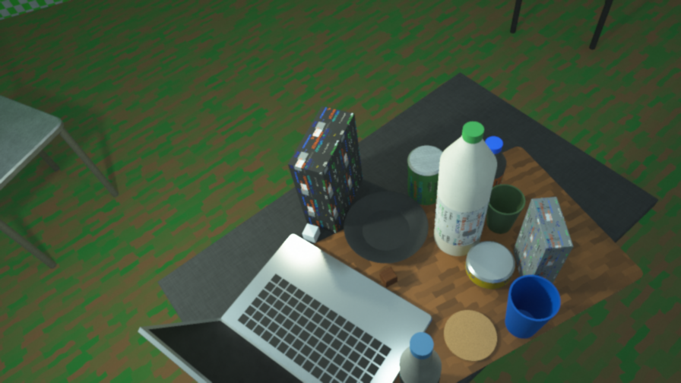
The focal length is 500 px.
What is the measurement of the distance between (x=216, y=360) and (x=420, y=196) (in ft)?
1.614

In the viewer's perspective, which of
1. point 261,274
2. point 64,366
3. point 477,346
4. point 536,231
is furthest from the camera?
point 64,366

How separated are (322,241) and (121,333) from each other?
1189 millimetres

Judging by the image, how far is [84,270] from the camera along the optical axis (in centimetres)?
198.3

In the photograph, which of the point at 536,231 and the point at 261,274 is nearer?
the point at 536,231

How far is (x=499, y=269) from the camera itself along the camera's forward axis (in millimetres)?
886

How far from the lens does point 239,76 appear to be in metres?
2.557

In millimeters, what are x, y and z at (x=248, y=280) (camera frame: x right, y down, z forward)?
(-179, 175, 970)

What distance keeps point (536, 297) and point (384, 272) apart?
0.263m

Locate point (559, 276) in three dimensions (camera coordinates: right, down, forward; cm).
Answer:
(39.9, 15.4, 90.2)

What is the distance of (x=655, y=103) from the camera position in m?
2.143

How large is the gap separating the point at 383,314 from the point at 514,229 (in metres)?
0.312

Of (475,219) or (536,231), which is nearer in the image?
(536,231)

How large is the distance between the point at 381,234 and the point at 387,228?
0.057 feet

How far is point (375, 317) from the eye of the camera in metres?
0.885

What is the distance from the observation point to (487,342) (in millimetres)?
845

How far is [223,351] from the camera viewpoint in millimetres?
792

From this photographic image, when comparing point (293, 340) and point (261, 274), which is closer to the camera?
point (293, 340)

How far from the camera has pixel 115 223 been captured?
6.892 ft

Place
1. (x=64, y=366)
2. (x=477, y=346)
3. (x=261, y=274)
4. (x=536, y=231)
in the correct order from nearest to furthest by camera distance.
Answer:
(x=536, y=231) → (x=477, y=346) → (x=261, y=274) → (x=64, y=366)

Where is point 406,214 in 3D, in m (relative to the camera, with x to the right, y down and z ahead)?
(0.133, 0.047, 1.006)

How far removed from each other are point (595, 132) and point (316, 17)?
5.140 ft

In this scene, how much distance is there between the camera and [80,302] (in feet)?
6.245
